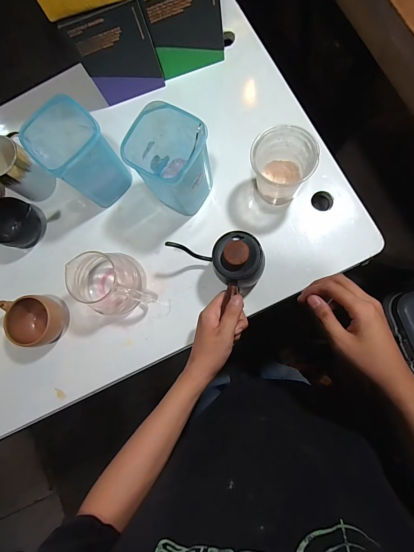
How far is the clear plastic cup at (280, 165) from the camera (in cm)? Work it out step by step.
Edges: (282, 124), (282, 205)
True size ≈ 12.4 cm
Size in pixels = 205 − 124 = 81 px
Focal length ≈ 300 px
Depth = focal length × true size ÷ size in pixels = 300 × 12.4 ÷ 81 = 45.9 cm
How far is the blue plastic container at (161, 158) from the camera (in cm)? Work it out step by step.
Edges: (126, 134), (212, 187)
True size ≈ 15.5 cm
Size in pixels = √((212 − 126)² + (187 − 134)²) = 101 px
Depth = focal length × true size ÷ size in pixels = 300 × 15.5 ÷ 101 = 46.0 cm
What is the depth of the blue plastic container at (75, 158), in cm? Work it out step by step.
Edges: (36, 111), (121, 197)
True size ≈ 19.4 cm
Size in pixels = √((121 − 36)² + (197 − 111)²) = 121 px
Depth = focal length × true size ÷ size in pixels = 300 × 19.4 ÷ 121 = 48.1 cm
